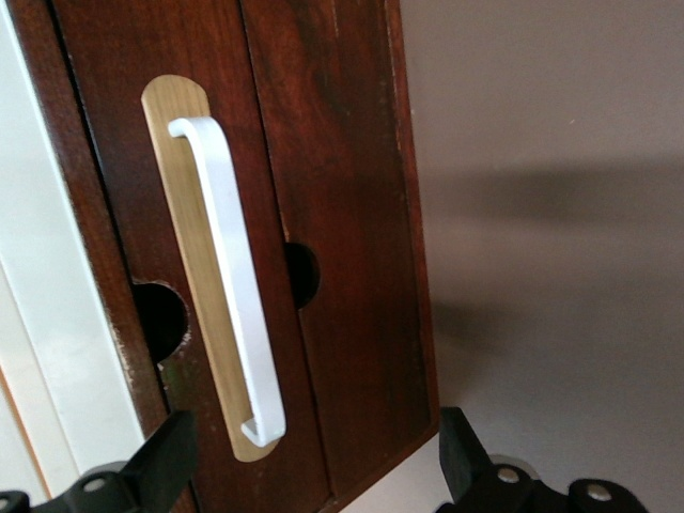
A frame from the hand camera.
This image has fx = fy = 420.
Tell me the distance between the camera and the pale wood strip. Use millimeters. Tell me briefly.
Maybe 205 millimetres.
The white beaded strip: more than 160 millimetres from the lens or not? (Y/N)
I don't see the white beaded strip anywhere in the frame.
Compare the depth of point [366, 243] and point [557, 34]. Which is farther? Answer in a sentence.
Point [366, 243] sits farther back.
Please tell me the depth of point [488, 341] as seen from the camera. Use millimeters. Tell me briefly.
About 285 millimetres from the camera.
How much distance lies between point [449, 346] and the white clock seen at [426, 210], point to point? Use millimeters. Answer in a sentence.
This image doesn't seem to have a white clock in it.
